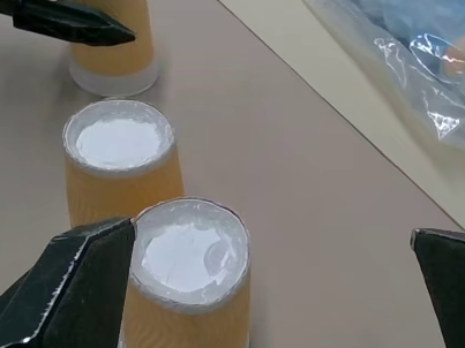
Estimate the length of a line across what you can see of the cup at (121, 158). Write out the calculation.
Real size ≈ 5.3 cm
Endpoints: (66, 167), (177, 150)
Apparent size = √((177 − 66)² + (167 − 150)²) = 112 px
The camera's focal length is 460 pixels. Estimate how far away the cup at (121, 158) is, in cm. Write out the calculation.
Distance = focal length × real size ÷ apparent size = 460 × 5.3 ÷ 112 = 21.8 cm
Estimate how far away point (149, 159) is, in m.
0.217
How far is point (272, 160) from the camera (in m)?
0.353
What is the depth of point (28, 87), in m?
0.367
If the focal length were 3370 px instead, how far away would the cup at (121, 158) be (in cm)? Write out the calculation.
Distance = focal length × real size ÷ apparent size = 3370 × 5.3 ÷ 112 = 159.5 cm
